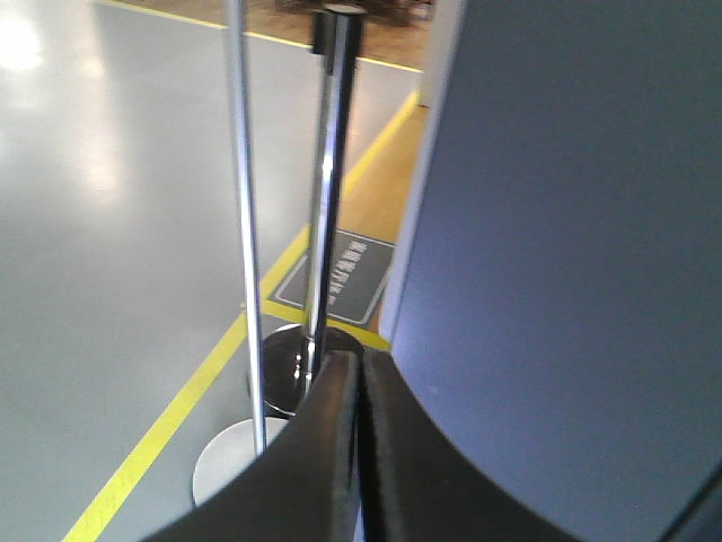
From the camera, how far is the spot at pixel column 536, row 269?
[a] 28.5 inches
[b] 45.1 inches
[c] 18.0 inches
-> [c]
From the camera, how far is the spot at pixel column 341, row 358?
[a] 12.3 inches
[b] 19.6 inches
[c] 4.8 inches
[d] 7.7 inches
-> [c]
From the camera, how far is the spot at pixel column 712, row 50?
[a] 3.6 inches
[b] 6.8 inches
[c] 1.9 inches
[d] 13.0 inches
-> [d]
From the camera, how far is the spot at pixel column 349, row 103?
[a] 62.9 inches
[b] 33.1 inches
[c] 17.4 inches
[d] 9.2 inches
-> [b]
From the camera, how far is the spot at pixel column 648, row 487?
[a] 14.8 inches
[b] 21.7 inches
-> [b]
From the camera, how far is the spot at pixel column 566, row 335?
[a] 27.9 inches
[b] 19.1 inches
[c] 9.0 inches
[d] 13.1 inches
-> [b]
